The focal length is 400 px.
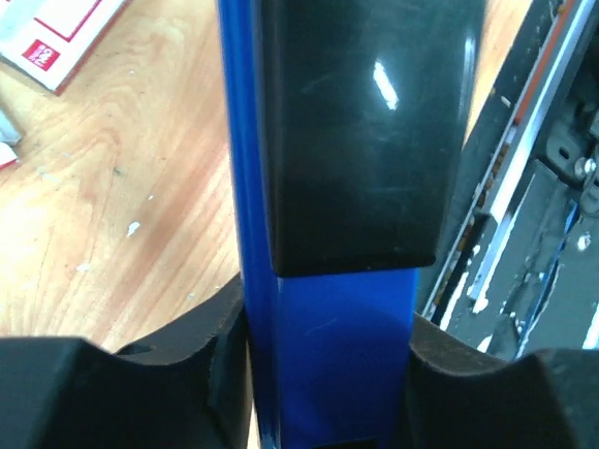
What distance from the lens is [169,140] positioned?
0.621 feet

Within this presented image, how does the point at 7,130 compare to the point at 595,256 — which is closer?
the point at 7,130

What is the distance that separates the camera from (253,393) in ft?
0.304

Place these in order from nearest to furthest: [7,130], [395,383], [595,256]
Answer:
[395,383] < [7,130] < [595,256]

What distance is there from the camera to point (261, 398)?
90mm

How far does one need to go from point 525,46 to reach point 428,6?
0.302 m

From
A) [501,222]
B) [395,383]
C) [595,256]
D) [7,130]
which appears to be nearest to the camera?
[395,383]

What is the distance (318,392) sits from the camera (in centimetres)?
7.7

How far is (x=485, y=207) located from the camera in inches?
10.12

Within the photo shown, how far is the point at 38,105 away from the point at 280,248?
0.162 m

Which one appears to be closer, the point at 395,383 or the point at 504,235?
the point at 395,383

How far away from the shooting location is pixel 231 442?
0.074 m

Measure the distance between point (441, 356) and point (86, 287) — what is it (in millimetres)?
159

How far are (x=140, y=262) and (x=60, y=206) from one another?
0.133 feet

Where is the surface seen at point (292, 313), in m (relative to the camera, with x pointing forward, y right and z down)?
(0.069, -0.001, 0.015)

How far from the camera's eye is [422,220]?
0.200ft

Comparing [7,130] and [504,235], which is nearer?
[7,130]

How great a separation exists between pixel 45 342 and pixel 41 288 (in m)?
0.163

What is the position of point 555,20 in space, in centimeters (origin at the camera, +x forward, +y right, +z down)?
(30.0, 19.6, -15.7)

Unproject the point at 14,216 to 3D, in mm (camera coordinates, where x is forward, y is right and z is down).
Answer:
(169, -118, -3)

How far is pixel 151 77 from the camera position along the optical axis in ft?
0.613

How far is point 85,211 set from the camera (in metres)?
0.178

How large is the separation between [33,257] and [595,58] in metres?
0.354
